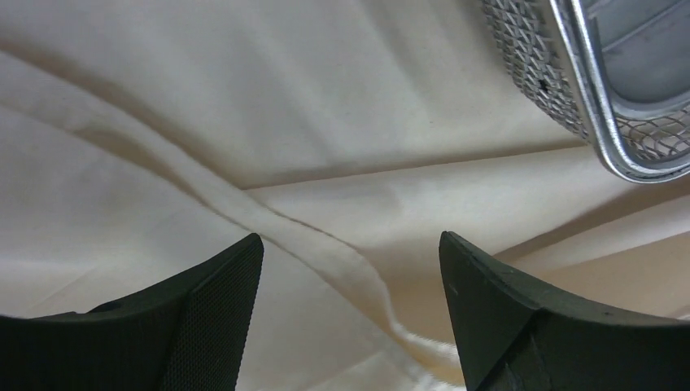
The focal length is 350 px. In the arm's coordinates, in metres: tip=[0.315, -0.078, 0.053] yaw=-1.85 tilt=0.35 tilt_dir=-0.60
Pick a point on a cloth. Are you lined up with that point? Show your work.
Cloth: pixel (324, 125)
Where the gripper would land: (342, 195)
Gap right in the picture ≈ -0.009 m
Gap up in the picture ≈ 0.038 m
Picture right, in the arm's axes = (cos(yaw), sin(yaw)) = (cos(-1.85), sin(-1.85)) = (-0.276, -0.961)
Picture up, in the arm's axes = (-sin(yaw), cos(yaw)) = (0.961, -0.276)
Move = gap right × picture right + gap up × picture up = -0.009 × (-0.276, -0.961) + 0.038 × (0.961, -0.276) = (0.039, -0.002) m
Goal = tip + move = (0.315, -0.078) + (0.039, -0.002) = (0.354, -0.080) m
Length of the move = √(0.039² + (-0.002)²) = 0.039 m
Lined up (within 0.02 m)? 0.039 ≥ 0.02, so no
